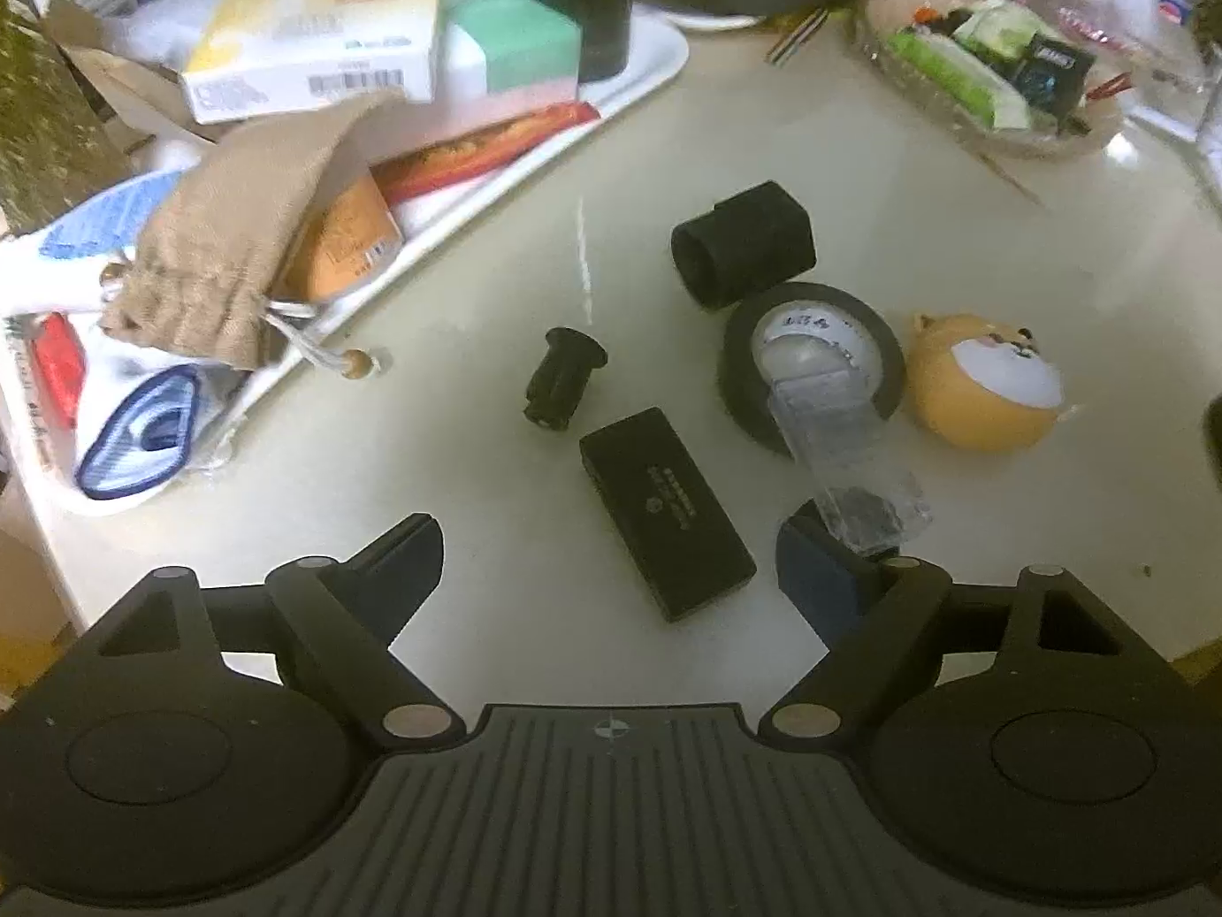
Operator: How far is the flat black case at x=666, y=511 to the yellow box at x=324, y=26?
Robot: around 0.238 m
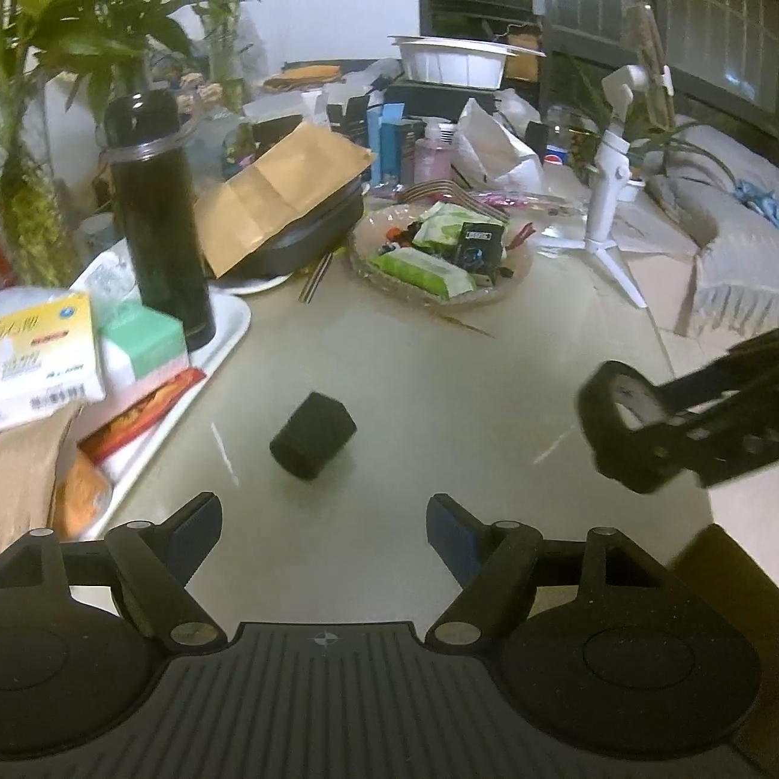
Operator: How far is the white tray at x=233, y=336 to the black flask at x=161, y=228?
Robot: around 0.118 m
